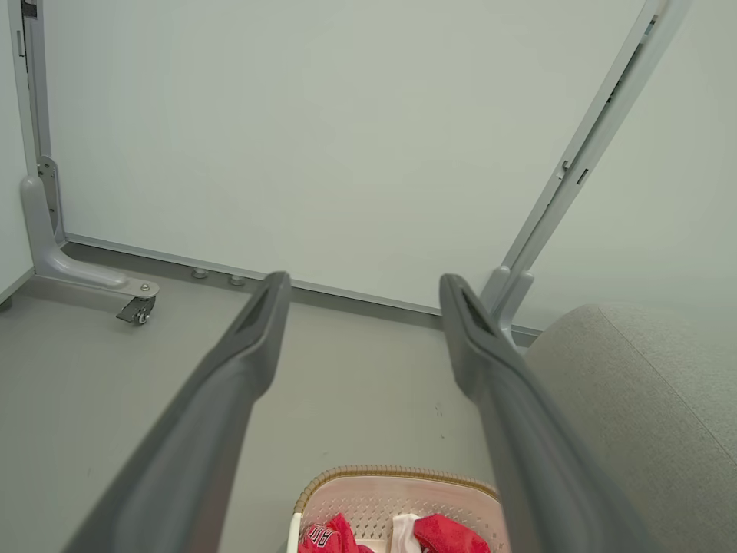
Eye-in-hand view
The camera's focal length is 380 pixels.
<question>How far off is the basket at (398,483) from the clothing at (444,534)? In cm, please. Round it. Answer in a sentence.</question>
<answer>The real-world distance between the clothing at (444,534) and the basket at (398,483) is approximately 8 centimetres.</answer>
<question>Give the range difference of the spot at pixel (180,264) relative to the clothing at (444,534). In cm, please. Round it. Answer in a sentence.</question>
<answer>Seen from the camera, the spot at pixel (180,264) lies further off than the clothing at (444,534) by about 42 centimetres.</answer>
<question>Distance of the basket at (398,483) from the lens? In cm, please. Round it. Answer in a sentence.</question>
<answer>The estimated depth of the basket at (398,483) from the camera is 49 centimetres.</answer>
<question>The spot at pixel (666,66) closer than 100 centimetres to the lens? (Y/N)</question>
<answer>Y</answer>
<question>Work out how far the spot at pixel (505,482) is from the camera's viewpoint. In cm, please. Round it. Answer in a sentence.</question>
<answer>The spot at pixel (505,482) lies at roughly 7 centimetres from the camera.</answer>
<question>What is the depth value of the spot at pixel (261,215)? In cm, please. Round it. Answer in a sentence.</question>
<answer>From where the picture was taken, the spot at pixel (261,215) is about 76 centimetres away.</answer>
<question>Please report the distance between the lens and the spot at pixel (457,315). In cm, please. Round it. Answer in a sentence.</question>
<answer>Along the camera's viewing axis, the spot at pixel (457,315) is 9 centimetres out.</answer>
